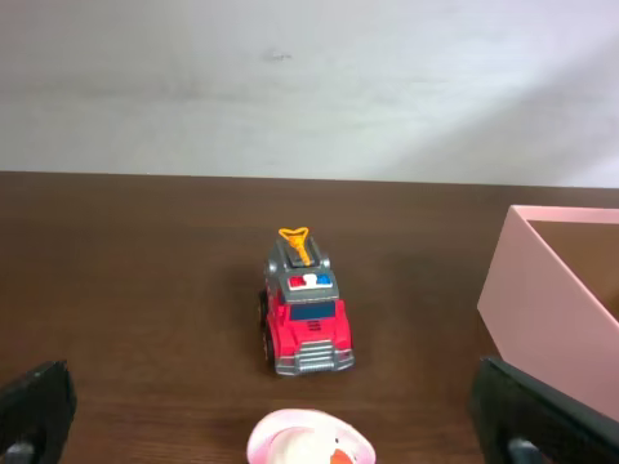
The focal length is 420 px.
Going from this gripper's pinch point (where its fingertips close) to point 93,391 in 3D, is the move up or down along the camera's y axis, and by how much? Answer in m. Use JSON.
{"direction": "down", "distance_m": 0.078}

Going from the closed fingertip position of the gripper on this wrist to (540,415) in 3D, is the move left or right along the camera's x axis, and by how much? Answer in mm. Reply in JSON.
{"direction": "right", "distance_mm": 49}

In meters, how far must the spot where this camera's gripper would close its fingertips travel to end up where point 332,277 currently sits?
0.218

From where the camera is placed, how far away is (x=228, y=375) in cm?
30.1

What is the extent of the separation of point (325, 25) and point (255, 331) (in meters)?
0.396

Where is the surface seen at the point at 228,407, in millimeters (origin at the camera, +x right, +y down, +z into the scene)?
(-54, 118, 277)

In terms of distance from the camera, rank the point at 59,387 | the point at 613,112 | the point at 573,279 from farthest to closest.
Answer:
the point at 613,112, the point at 573,279, the point at 59,387

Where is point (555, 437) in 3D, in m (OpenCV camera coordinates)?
(0.040, 0.034, 0.072)

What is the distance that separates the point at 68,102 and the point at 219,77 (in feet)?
0.732

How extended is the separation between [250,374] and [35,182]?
48.6 centimetres

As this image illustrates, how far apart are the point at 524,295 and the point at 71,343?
342mm

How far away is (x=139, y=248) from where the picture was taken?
44.0cm

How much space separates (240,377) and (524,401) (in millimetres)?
250

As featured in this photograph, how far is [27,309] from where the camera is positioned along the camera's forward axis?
1.137 feet

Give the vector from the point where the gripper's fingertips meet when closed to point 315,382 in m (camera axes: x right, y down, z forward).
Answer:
(0.012, 0.074, 0.207)

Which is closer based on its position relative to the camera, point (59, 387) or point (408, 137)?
point (59, 387)

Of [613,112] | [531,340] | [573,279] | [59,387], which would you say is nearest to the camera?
[59,387]

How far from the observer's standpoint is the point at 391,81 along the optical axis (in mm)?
561

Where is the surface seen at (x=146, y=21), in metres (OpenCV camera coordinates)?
(-0.212, -0.273, 0.524)

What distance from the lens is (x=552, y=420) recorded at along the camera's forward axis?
0.236 feet

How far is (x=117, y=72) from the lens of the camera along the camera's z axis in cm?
55.2

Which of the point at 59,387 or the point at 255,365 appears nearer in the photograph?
the point at 59,387

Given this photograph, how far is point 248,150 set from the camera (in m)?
0.603

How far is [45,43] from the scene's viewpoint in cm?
53.3

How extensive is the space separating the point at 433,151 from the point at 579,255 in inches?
11.45

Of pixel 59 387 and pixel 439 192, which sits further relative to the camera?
pixel 439 192

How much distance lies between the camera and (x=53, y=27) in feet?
1.722
